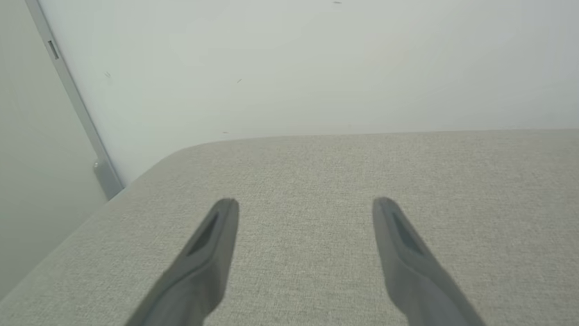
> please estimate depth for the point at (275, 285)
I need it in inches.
About 10.1 inches.
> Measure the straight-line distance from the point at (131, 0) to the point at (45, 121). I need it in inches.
It comes to 12.8 inches.
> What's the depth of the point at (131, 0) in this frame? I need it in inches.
It's roughly 27.2 inches from the lens.
